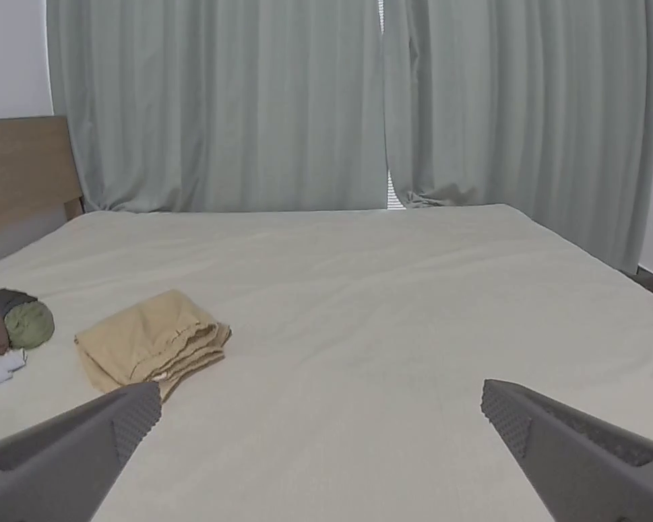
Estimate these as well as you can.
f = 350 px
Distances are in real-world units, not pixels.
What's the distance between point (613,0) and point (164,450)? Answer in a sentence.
A string stretched from point (613,0) to point (164,450) would measure 212 centimeters.

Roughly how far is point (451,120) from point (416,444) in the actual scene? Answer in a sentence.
Measured point to point, point (451,120) and point (416,444) are 126 centimeters apart.

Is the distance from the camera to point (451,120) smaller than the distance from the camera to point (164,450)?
No

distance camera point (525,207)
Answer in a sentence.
Point (525,207) sits 148 centimeters from the camera.

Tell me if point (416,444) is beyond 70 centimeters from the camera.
No

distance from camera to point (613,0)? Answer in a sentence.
From the viewpoint of this photo, point (613,0) is 101 centimeters away.

